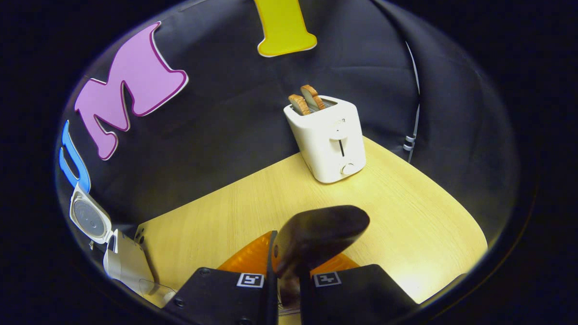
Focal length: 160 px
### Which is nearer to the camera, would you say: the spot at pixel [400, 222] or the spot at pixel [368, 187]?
The spot at pixel [400, 222] sits closer.

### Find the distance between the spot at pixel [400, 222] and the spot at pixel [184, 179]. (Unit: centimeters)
Roughly 54.2 cm in a straight line.

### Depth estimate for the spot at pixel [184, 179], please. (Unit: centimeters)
About 38.6 cm.

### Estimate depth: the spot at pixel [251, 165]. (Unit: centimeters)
About 45.6 cm.

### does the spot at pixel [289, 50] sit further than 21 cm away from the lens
Yes

